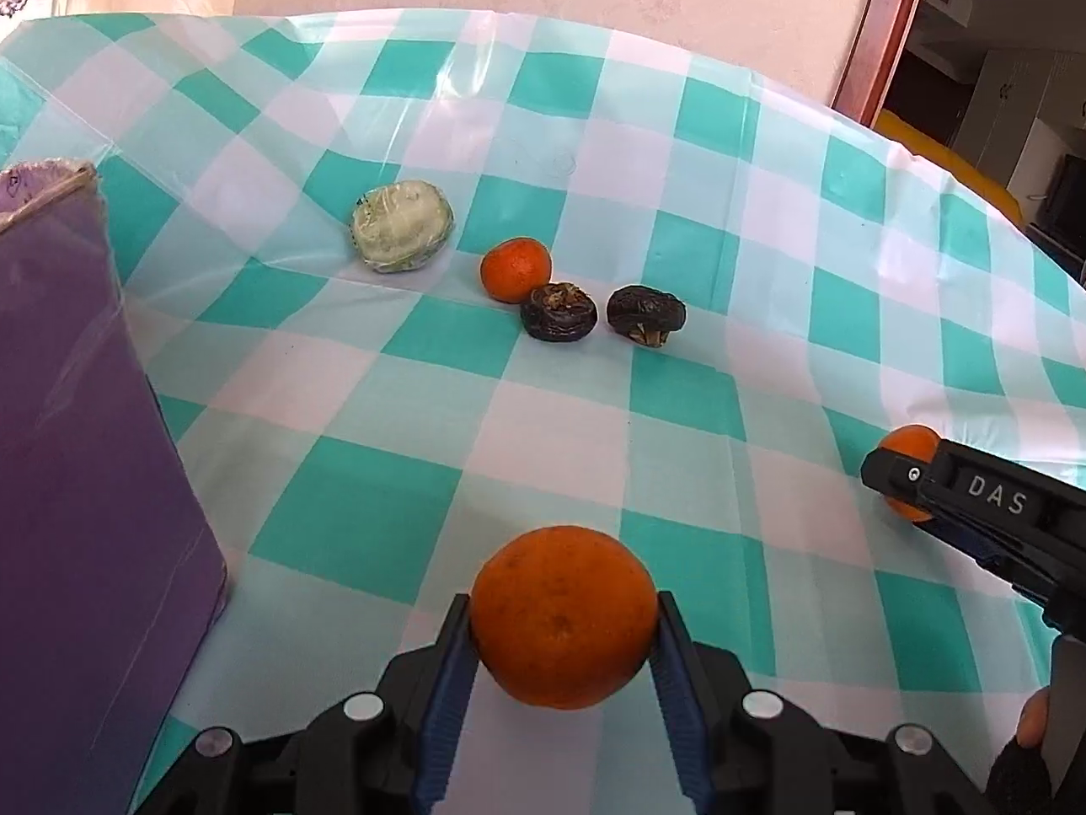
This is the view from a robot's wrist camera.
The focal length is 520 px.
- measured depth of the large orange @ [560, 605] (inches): 3.9
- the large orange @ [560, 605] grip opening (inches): 1.5
